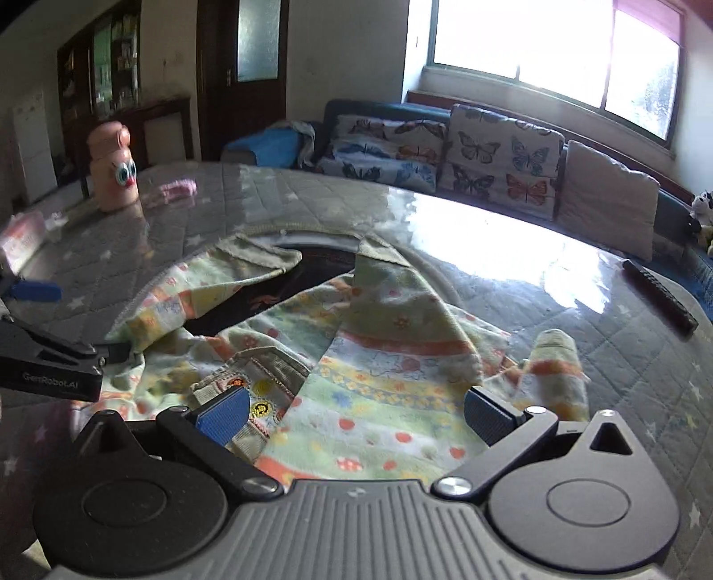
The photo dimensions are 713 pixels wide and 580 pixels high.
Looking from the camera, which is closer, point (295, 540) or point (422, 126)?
point (295, 540)

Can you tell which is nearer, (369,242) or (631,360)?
(631,360)

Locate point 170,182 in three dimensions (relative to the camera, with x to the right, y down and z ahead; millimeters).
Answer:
(-376, -253, 556)

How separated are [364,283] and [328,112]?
5.919 feet

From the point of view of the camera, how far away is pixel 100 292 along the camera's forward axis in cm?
28.6

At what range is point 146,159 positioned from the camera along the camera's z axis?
2.483m

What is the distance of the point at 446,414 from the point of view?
0.203 m

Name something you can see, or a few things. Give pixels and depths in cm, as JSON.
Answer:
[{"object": "little patterned garment", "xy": [383, 357], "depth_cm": 24.4}]

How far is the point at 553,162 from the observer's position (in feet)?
4.276

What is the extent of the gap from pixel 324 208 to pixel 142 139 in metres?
3.052

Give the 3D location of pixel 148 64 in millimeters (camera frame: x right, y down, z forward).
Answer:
(-1878, -2201, 1907)

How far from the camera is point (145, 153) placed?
2.434m

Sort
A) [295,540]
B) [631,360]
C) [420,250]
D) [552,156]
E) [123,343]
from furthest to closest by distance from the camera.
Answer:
[552,156] > [420,250] > [631,360] > [123,343] > [295,540]

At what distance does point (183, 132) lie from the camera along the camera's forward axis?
7.283 ft

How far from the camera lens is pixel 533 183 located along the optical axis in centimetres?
137.1

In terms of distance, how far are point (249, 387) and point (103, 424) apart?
0.497 feet

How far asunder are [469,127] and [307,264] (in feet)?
4.908

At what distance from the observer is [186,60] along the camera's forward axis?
183.8 cm
